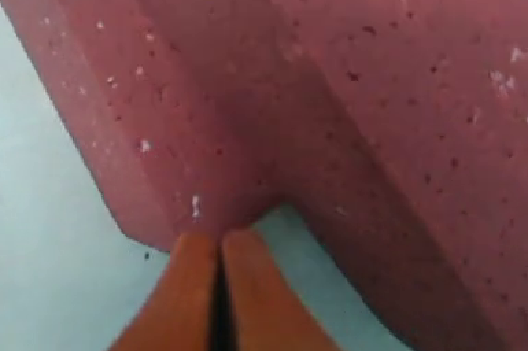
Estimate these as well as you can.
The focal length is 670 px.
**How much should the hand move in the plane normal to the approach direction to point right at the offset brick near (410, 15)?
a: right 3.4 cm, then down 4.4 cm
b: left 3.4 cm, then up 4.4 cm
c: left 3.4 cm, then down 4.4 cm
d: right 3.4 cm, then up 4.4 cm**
d

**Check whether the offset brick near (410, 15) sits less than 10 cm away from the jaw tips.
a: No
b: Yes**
b

